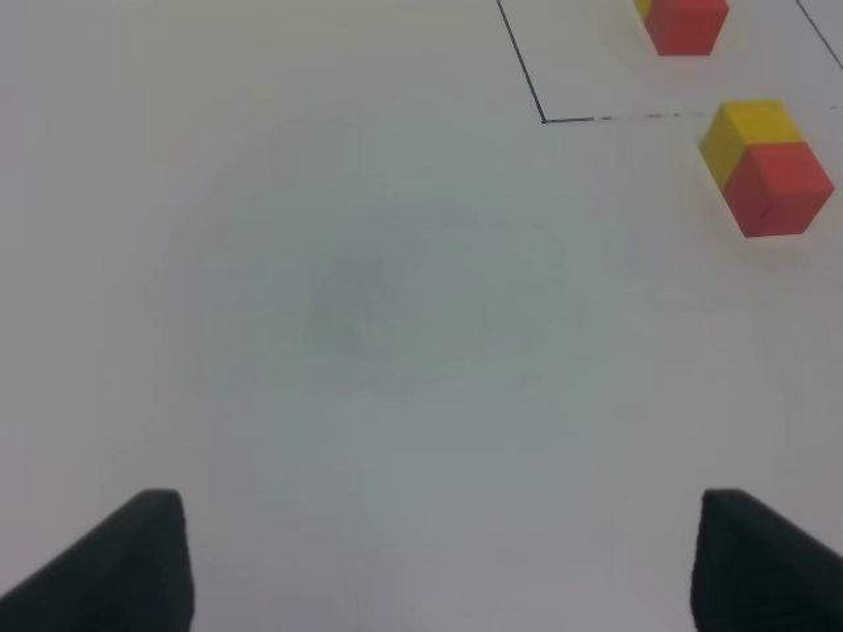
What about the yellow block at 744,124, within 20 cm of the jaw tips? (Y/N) N.
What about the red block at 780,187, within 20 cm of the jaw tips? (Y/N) N.
